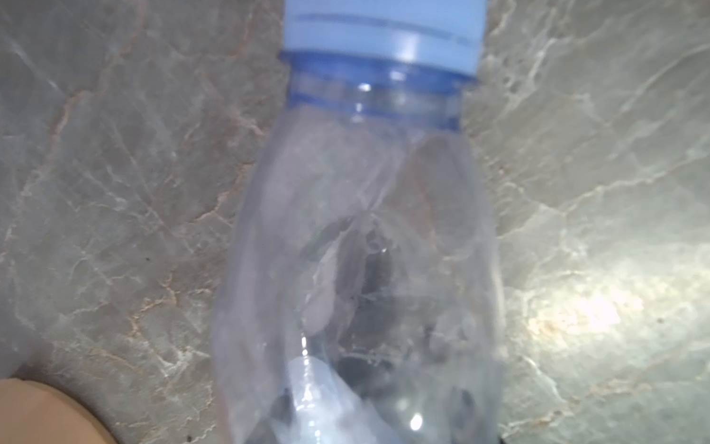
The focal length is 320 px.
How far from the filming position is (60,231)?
5.50 inches

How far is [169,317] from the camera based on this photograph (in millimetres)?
138

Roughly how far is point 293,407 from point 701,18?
124 mm

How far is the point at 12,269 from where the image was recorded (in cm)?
15.8

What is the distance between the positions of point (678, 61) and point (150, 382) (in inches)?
8.59

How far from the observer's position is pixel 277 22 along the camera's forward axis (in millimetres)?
88

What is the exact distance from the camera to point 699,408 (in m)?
0.088

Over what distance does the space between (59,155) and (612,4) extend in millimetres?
177

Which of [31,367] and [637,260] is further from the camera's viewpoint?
[31,367]

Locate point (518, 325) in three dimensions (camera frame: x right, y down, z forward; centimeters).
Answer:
(5.0, 3.0, 9.5)

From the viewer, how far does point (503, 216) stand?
0.284 feet

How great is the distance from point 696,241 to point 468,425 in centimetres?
7.2

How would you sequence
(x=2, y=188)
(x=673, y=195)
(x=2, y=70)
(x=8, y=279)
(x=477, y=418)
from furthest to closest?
(x=8, y=279) → (x=2, y=188) → (x=2, y=70) → (x=477, y=418) → (x=673, y=195)

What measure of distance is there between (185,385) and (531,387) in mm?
147

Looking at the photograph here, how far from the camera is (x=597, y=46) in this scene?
0.070 meters

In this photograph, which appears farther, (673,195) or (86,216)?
(86,216)

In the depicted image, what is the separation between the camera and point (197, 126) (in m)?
0.105

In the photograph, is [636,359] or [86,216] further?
[86,216]

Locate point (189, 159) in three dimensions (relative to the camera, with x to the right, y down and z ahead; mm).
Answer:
(-55, -19, 110)

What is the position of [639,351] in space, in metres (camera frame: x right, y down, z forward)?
(0.081, 0.035, 0.087)

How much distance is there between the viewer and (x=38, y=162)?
5.11 inches

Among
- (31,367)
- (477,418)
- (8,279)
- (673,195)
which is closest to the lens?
(673,195)
